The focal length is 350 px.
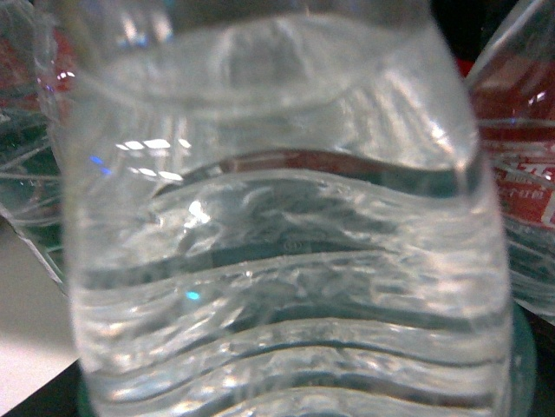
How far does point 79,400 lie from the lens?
65 mm

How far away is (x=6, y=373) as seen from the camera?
0.709ft

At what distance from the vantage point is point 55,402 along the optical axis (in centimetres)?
6.6

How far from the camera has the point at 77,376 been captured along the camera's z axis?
70mm
